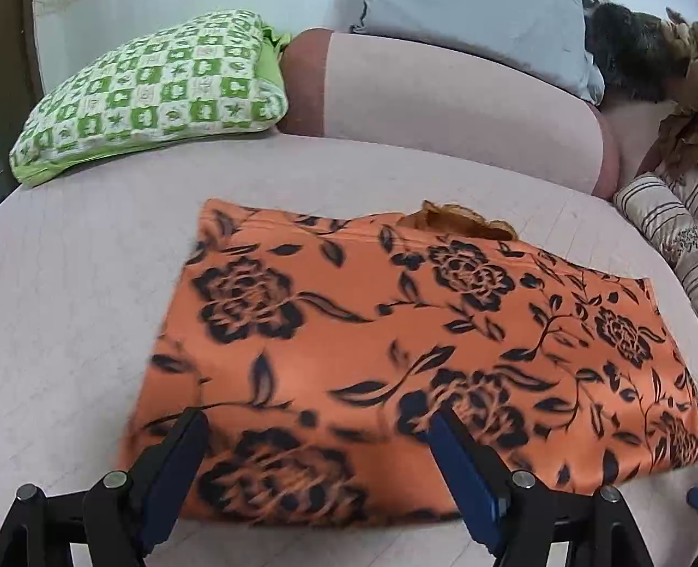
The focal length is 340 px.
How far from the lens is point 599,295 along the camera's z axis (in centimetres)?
28.8

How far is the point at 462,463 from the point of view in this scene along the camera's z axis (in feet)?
0.27

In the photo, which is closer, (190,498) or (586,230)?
(190,498)

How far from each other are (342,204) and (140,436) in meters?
0.32

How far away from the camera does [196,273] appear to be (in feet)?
0.74

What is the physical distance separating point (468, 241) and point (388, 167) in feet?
0.78

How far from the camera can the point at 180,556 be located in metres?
0.11

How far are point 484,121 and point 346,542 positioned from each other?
629 millimetres

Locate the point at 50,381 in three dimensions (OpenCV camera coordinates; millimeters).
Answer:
(-217, 66, 165)

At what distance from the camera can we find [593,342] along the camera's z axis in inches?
9.10

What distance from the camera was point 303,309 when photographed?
219 mm

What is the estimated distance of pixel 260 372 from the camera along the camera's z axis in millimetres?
180

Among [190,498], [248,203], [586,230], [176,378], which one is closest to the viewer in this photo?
[190,498]

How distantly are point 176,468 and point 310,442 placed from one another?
0.09 metres

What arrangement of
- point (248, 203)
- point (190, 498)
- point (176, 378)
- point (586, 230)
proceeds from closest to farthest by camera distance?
point (190, 498)
point (176, 378)
point (248, 203)
point (586, 230)

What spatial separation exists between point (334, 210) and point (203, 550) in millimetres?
335

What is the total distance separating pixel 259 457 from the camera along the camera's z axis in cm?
14.0

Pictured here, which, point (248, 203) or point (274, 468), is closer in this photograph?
point (274, 468)

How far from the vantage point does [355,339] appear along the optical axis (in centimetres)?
20.7

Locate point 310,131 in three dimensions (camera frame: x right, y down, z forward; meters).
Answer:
(-0.069, -0.296, 0.603)

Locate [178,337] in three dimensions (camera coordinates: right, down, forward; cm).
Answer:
(-10.3, 3.1, 18.2)

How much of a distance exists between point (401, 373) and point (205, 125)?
48.2cm
